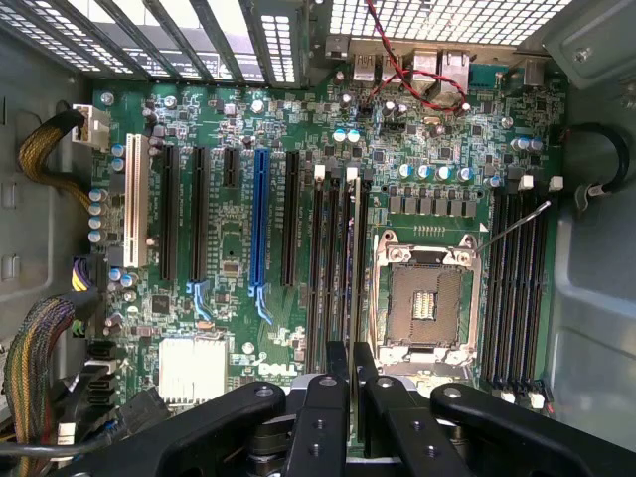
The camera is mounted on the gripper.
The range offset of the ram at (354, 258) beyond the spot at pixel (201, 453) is 18.2 centimetres.
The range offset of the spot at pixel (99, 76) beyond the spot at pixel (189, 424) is 16.8 centimetres.
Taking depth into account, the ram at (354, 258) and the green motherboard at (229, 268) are 8.6 centimetres apart.
